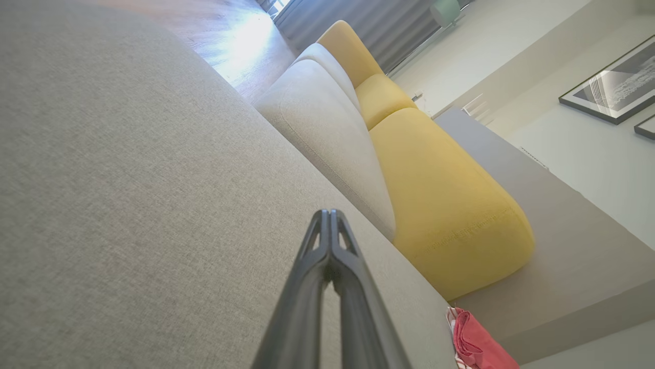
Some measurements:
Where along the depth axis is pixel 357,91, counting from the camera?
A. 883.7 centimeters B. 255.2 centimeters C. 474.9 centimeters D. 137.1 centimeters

B.

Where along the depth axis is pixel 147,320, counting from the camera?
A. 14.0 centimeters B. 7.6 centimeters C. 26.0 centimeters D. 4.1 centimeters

A.

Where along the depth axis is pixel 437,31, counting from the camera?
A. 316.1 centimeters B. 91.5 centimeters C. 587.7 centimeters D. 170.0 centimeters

A.

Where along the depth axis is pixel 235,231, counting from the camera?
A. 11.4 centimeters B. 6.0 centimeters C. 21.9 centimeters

C.

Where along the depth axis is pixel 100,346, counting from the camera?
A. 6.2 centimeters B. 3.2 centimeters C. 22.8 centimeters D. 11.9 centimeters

D.

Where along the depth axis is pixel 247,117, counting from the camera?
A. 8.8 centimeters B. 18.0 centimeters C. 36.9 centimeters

C.

